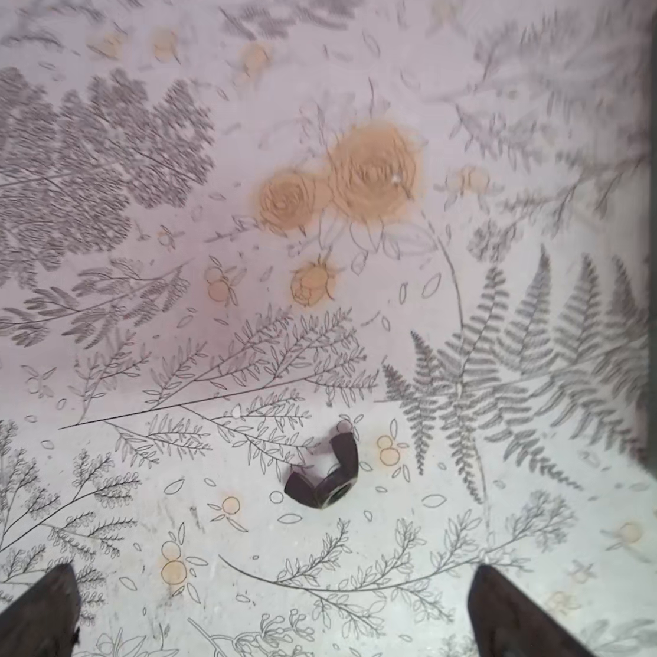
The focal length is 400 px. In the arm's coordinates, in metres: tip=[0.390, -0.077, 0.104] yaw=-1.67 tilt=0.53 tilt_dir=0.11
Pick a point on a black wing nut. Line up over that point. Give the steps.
Black wing nut: at (343, 470)
Spot straight below the gripper: (296, 488)
Offset right in the image ≈ 0.020 m
Offset up in the image ≈ 0.009 m
Image right, in the arm's axes = (cos(yaw), sin(yaw)) = (cos(-1.67), sin(-1.67)) = (-0.099, -0.995)
Image up, in the arm's axes = (-sin(yaw), cos(yaw)) = (0.995, -0.099)
Move = offset right * image right + offset up * image up = 0.020 * (-0.099, -0.995) + 0.009 * (0.995, -0.099) = (0.007, -0.021) m
Target = tip + move = (0.390, -0.077) + (0.007, -0.021) = (0.397, -0.098) m
Distance to move = sqrt(0.007^2 + (-0.021)^2) = 0.022 m
Lined up before the move (within 0.02 m)? 0.022 >= 0.02, so no
